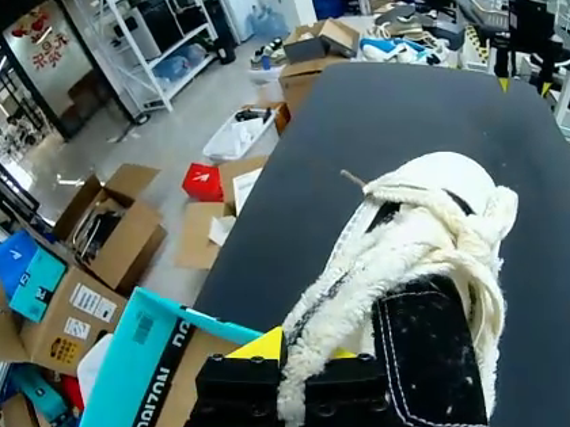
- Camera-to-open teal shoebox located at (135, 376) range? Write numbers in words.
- twenty-nine centimetres
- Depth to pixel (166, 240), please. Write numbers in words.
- one hundred sixty-two centimetres
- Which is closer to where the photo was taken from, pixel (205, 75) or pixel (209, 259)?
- pixel (209, 259)
